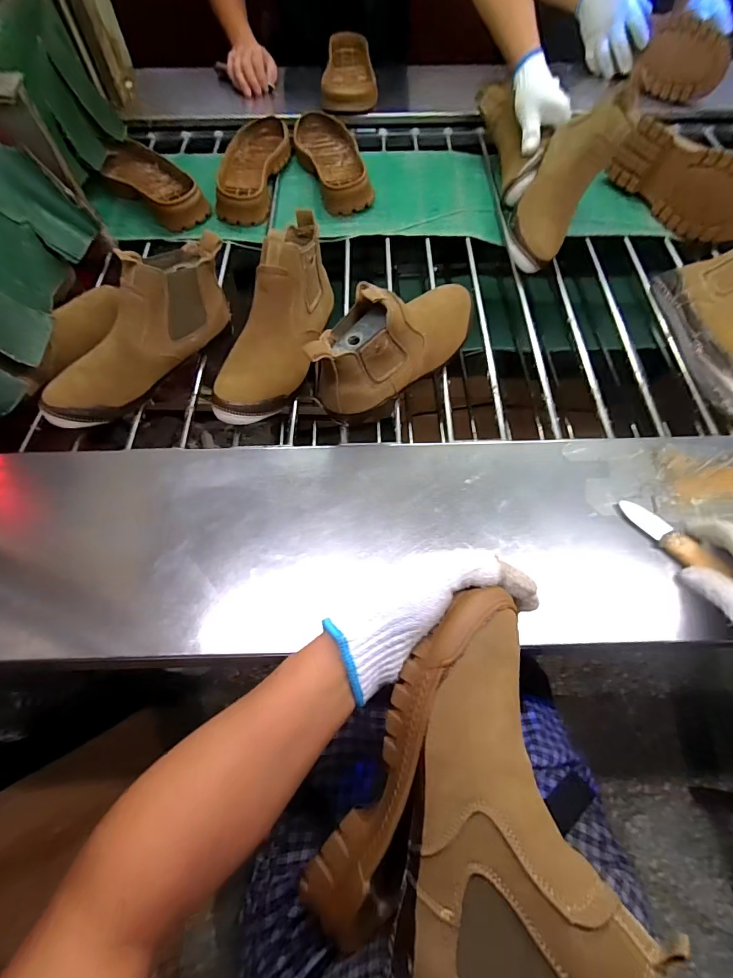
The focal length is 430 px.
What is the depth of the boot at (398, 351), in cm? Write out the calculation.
Edges: (317, 397), (468, 291)
True span: about 23.2 cm
Span in pixels = sqrt((468 - 317)^2 + (397 - 291)^2) = 184 px
Depth = focal length * true span / span in pixels = 430 * 23.2 / 184 = 54.2 cm
